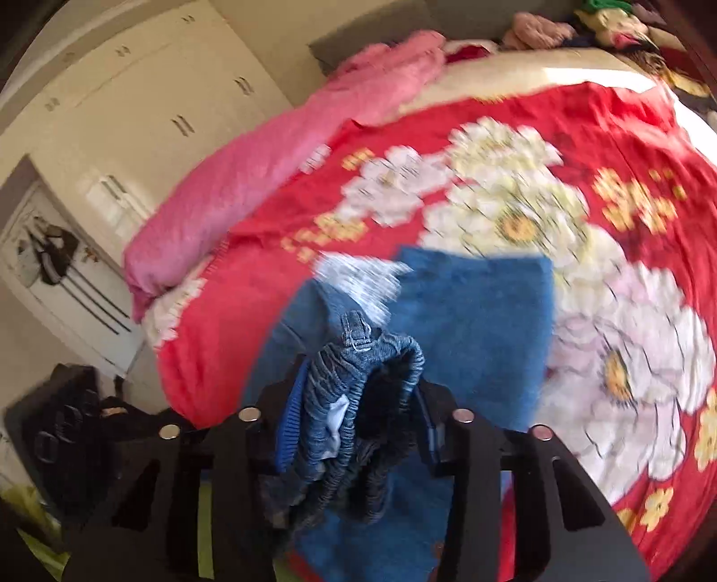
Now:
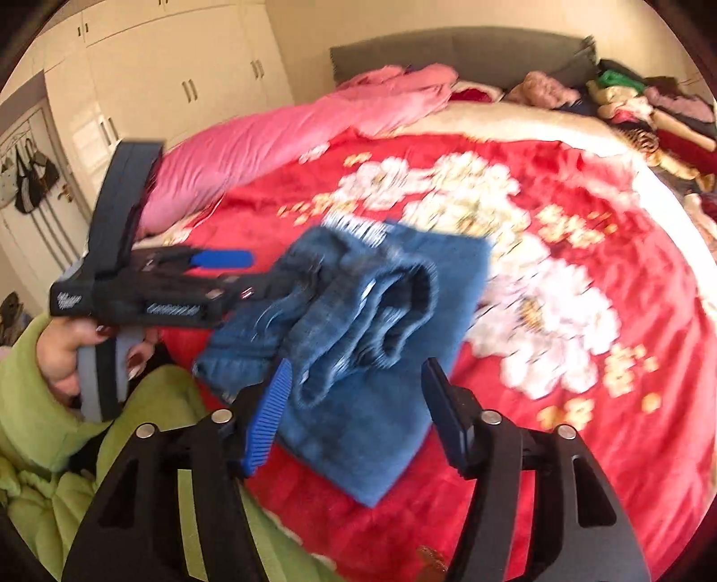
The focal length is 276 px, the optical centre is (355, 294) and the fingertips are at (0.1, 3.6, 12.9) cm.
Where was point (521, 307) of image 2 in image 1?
[604, 367]
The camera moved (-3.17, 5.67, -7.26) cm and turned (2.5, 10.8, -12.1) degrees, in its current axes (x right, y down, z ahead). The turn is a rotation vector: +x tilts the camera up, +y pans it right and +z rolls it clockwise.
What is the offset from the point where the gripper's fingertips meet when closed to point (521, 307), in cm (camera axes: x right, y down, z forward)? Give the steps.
Same point in image 1: (604, 367)
Lens distortion: too large to triangulate
Depth ≈ 18.8 cm
Right of the camera ≈ 13.0 cm
Down from the camera ≈ 1.0 cm
Offset = (right, down, depth) - fingertips = (13.0, 1.0, 18.8) - (0.1, 3.6, 12.9) = (12.9, -2.6, 5.9) cm
If I closed now, would that point be between the fingertips? no
